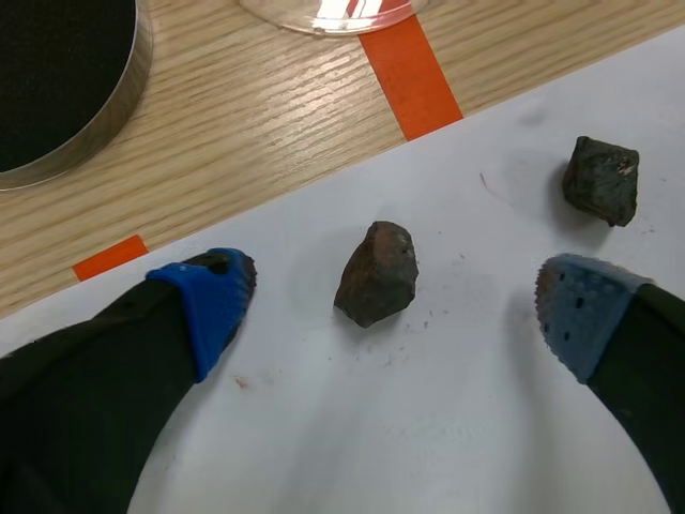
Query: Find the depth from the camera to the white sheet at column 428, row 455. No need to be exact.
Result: 12 cm.
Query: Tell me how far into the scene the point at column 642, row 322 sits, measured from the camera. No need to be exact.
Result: 8 cm.
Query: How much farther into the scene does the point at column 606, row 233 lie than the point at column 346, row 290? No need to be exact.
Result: 2 cm.
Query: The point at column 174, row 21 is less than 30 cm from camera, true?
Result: Yes.
